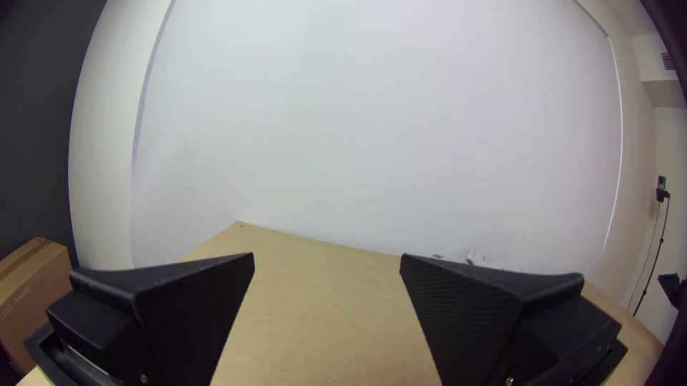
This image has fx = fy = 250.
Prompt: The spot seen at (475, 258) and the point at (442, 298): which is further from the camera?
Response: the spot seen at (475, 258)

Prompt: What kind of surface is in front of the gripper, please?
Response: It is a flat, plain tan tabletop.

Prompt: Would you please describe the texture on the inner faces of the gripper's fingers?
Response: The inner faces have a fine, textured pattern of small repeated marks.

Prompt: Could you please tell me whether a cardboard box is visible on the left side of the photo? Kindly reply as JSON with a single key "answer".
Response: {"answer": "yes"}

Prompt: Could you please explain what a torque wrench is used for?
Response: A torque wrench is used to tighten a nut or bolt to a specific torque.

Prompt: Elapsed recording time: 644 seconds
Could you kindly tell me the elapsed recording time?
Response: The elapsed recording time is 644 seconds.

